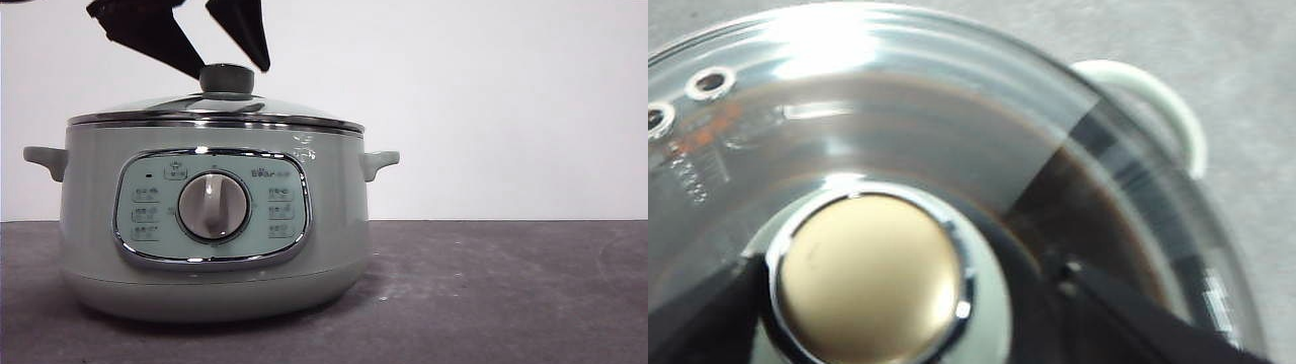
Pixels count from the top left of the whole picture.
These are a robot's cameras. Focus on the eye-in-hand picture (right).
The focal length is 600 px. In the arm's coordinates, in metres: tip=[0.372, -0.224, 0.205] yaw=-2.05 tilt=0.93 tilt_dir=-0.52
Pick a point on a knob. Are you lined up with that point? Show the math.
Knob: at (871, 286)
Going straight down, the gripper lands at: (905, 269)
Error right in the picture: about -0.007 m
Error up in the picture: about -0.006 m
Picture right, in the arm's axes = (cos(yaw), sin(yaw)) = (cos(-2.05), sin(-2.05)) = (-0.461, -0.887)
Picture up, in the arm's axes = (-sin(yaw), cos(yaw)) = (0.887, -0.461)
Move = error right * picture right + error up * picture up = -0.007 * (-0.461, -0.887) + (-0.006) * (0.887, -0.461) = (-0.002, 0.009) m
Goal = tip + move = (0.372, -0.224) + (-0.002, 0.009) = (0.370, -0.215) m
Length of the move = sqrt((-0.002)^2 + 0.009^2) = 0.009 m
Lined up (within 0.02 m)? 0.009 < 0.02, so yes
